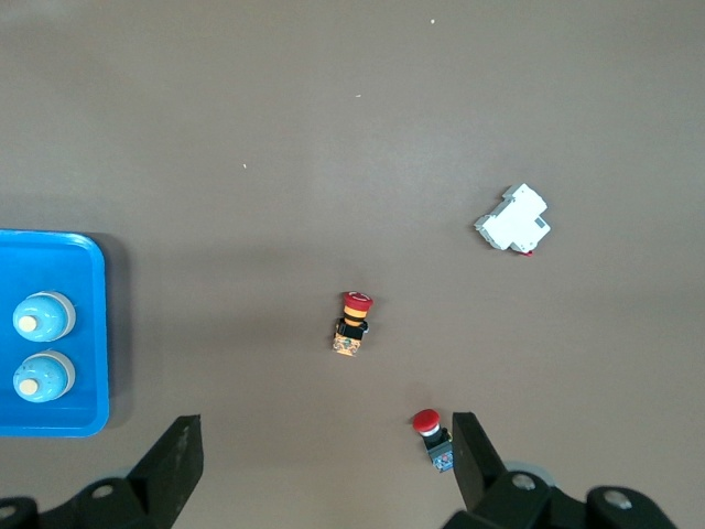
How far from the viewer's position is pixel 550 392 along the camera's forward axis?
0.593 meters

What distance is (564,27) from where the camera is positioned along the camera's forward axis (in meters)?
0.527

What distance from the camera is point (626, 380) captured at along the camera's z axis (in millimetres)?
595

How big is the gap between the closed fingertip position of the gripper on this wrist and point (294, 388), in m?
0.434

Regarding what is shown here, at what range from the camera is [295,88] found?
0.525m

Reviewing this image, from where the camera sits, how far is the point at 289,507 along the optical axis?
602mm

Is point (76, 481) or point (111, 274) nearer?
point (111, 274)

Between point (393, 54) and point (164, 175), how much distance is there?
323mm

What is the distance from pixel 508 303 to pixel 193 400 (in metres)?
0.446

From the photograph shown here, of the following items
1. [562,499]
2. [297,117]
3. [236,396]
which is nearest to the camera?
[562,499]

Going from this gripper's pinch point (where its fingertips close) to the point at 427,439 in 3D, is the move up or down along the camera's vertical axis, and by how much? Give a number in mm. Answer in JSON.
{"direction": "down", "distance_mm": 172}

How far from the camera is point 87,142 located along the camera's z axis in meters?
0.525

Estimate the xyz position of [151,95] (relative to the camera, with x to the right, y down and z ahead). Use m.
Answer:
(-0.250, -0.210, 0.520)

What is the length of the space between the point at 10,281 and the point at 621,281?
806 millimetres

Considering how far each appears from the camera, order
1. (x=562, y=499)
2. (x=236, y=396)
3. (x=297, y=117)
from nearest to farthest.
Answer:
(x=562, y=499) → (x=297, y=117) → (x=236, y=396)

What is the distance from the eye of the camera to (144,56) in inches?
20.21

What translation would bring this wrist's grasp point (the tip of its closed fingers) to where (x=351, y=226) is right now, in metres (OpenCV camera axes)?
(0.007, -0.111, 0.388)

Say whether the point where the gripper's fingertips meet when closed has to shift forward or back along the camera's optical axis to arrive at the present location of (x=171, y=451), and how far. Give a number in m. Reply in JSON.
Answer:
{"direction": "back", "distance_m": 0.040}

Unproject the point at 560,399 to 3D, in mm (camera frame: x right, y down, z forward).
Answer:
(288, 187, 595)

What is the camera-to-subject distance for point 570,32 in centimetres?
52.8

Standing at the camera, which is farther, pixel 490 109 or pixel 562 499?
pixel 490 109

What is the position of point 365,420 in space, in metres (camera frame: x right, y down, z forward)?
(0.014, 0.213, 0.589)

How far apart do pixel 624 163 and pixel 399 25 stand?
340mm

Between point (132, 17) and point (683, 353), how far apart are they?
2.773 ft

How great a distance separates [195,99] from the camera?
0.523 m

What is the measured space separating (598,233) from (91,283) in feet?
2.192
